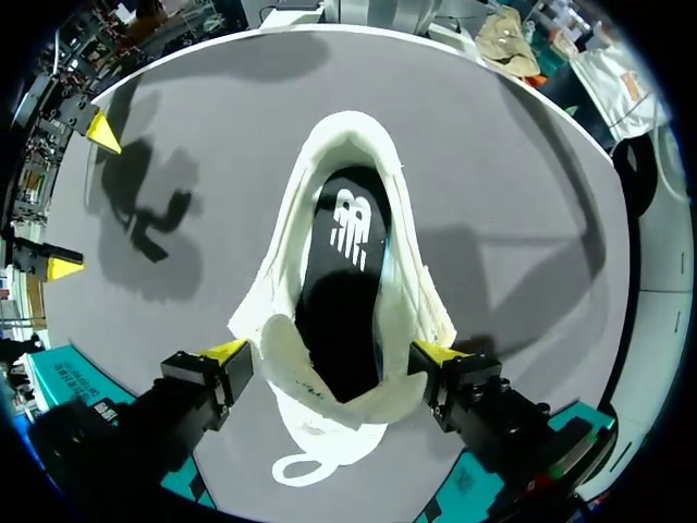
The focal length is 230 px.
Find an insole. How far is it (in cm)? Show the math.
Pixel: (334, 307)
Opposite edges: (305, 281), (378, 286)
Size in the image = √((378 − 305)² + (286 − 281)²) = 73 px
Real size ≈ 5.6 cm
Distance from the camera = focal length × real size ÷ size in the image = 230 × 5.6 ÷ 73 = 17.6 cm
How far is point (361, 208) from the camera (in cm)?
16.8
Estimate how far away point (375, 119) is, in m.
0.221
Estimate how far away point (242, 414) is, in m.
0.206
